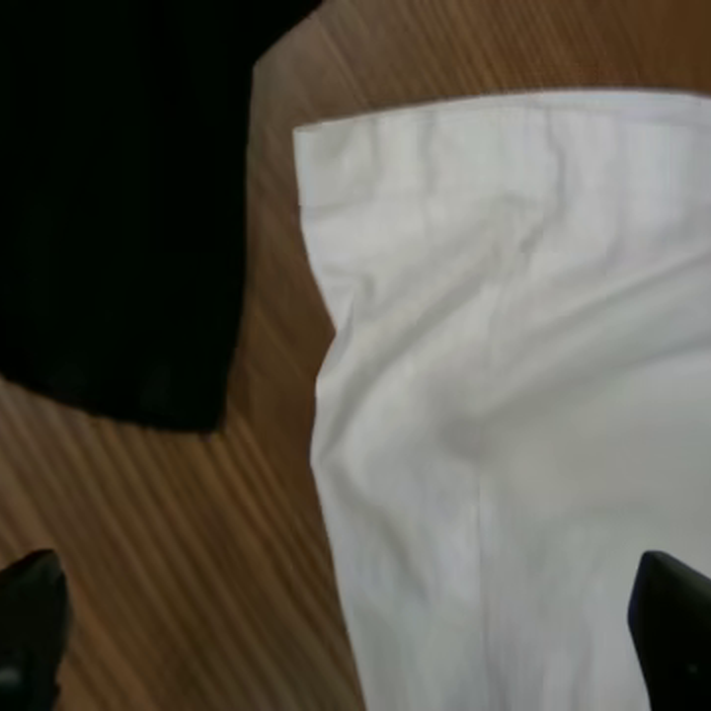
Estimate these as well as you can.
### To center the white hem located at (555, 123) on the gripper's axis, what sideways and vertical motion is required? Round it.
Right by 7 centimetres, up by 5 centimetres

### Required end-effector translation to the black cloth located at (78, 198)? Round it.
Left by 8 centimetres, up by 3 centimetres, forward by 11 centimetres

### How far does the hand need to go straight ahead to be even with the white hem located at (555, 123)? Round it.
Approx. 16 centimetres

